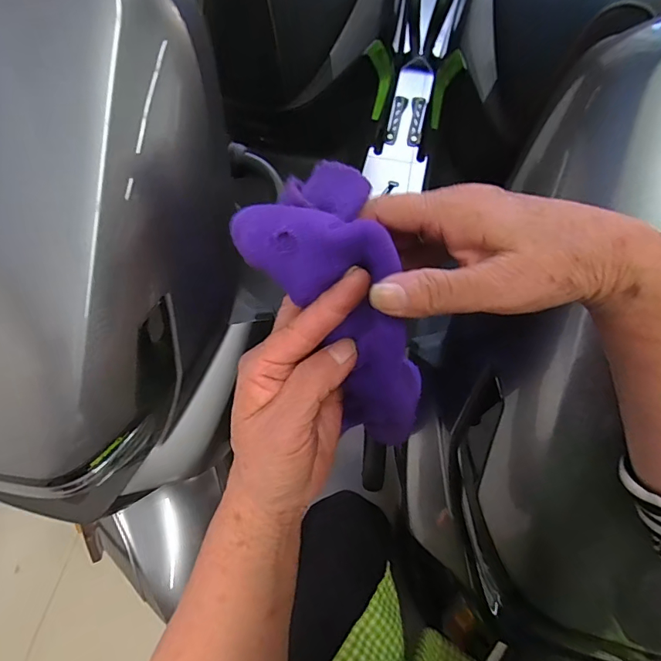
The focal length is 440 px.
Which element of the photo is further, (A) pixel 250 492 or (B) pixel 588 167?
(B) pixel 588 167

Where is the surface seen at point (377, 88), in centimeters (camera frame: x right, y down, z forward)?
(10.7, -55.3, 100.9)

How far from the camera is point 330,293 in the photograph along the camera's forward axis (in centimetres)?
21.0

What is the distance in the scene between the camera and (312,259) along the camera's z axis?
0.202 m

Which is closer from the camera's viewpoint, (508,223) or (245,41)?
(508,223)

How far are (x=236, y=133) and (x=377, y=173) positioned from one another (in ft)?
2.035

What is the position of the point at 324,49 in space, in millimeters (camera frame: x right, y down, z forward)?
(-11, -516, 810)

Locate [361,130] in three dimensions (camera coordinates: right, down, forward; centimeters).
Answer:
(7.5, -47.6, 105.4)

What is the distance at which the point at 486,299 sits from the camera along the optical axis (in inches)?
7.79

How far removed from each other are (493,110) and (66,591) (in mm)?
1277

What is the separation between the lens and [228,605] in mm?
237

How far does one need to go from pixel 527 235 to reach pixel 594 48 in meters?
0.175

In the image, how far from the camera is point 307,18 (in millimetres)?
748

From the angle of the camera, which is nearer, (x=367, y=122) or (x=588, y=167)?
(x=588, y=167)

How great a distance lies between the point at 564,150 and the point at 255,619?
1.145ft

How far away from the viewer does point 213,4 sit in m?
0.782

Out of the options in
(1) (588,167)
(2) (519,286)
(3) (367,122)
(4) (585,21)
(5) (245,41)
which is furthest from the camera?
(3) (367,122)

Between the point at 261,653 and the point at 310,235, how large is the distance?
0.758ft

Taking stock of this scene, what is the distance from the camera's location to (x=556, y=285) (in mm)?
195

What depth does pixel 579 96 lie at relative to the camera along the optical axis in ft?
0.930

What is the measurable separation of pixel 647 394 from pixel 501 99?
731mm

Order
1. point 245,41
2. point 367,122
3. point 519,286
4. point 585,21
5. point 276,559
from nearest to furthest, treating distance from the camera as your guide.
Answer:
1. point 519,286
2. point 276,559
3. point 585,21
4. point 245,41
5. point 367,122

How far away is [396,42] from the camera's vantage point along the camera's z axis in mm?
1027
